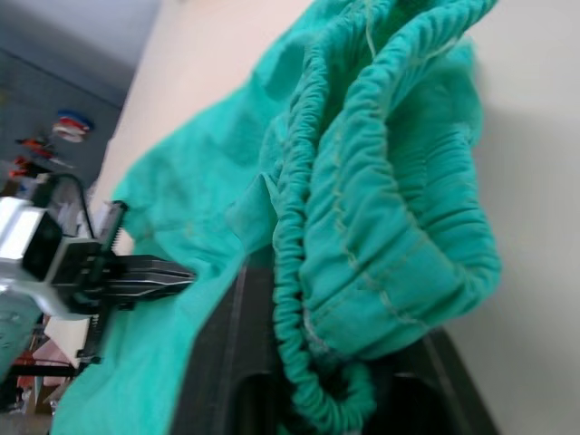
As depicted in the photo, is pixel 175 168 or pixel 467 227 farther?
pixel 175 168

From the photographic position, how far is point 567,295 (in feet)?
0.29

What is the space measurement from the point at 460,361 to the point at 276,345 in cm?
3.2

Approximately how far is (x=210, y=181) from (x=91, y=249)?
0.338 ft

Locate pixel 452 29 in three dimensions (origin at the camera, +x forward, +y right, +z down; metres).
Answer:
(0.062, 0.030, -0.033)

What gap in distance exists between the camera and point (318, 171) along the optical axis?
6.4cm

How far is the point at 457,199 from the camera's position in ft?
0.22

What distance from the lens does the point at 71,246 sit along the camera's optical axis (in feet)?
0.81

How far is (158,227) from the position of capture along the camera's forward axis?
0.27 m

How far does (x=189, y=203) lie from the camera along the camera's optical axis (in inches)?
9.93

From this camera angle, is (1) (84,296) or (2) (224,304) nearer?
(2) (224,304)

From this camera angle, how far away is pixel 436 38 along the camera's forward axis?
0.205 feet

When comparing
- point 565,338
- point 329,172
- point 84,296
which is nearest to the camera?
point 329,172

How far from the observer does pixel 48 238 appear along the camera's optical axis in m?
0.23

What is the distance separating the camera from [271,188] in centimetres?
8.5

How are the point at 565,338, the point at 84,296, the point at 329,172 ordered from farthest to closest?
the point at 84,296 → the point at 565,338 → the point at 329,172

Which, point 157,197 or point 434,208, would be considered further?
point 157,197

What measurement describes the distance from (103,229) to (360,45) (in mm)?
259

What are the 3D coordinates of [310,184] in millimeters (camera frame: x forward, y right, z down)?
(65, 4, -5)

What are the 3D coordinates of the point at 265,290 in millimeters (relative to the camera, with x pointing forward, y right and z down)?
(65, -4, 14)

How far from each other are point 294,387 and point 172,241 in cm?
21.5

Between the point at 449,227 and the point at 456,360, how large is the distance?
0.02m

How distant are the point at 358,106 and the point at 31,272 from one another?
0.24 meters
